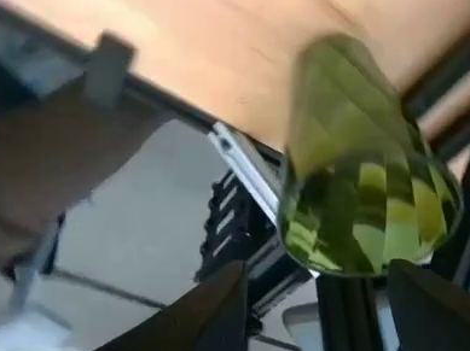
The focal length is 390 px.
the cup at column 366, row 170 left or right of hand: Right.
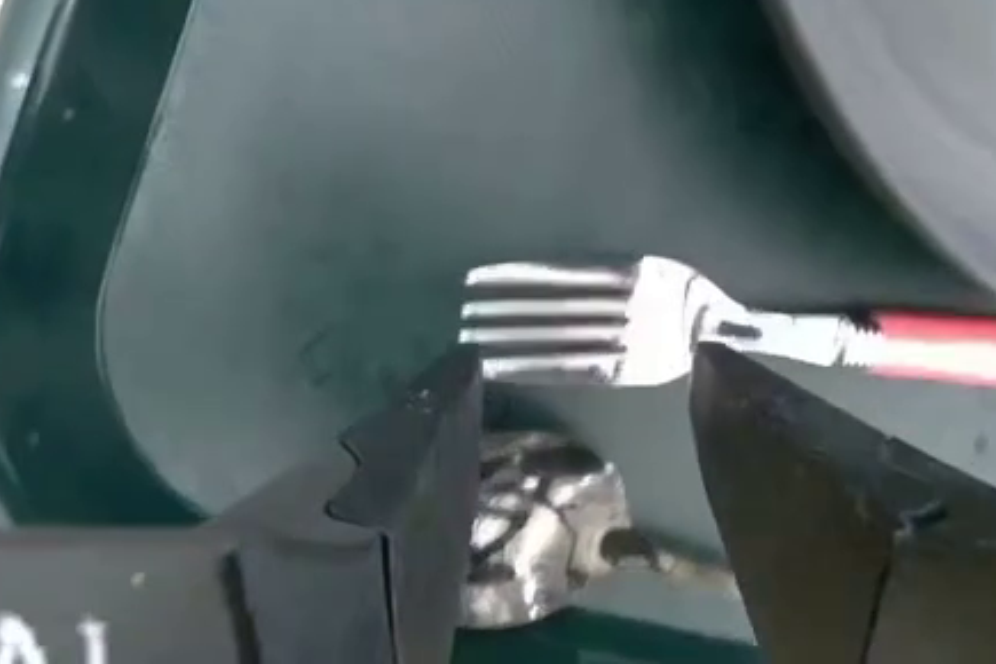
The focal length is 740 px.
the fork at column 788, row 335 left or right of hand: Right.
